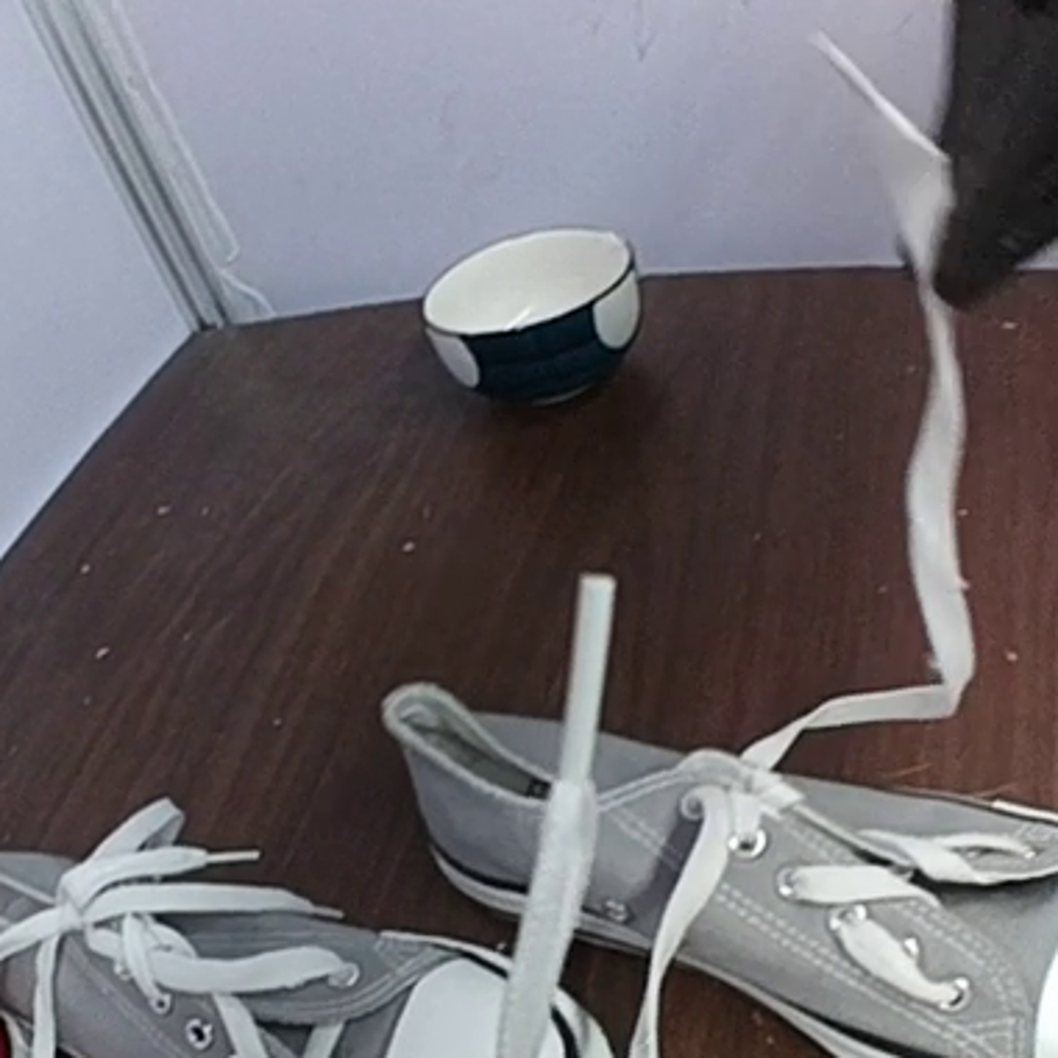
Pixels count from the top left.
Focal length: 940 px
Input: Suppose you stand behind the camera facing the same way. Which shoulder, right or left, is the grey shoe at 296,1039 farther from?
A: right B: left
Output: A: right
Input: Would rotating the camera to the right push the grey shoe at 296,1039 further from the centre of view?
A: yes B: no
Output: A: yes
